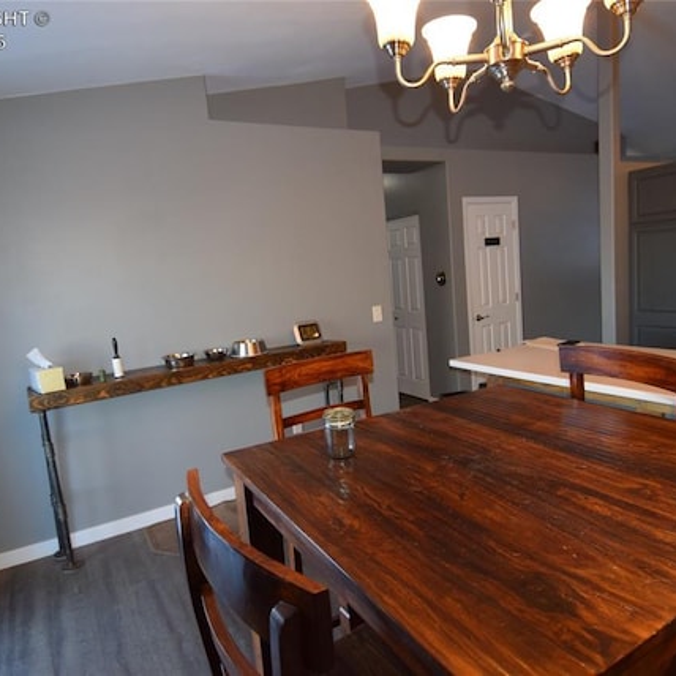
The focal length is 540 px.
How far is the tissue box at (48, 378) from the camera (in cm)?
269.7
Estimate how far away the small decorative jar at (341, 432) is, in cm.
150.6
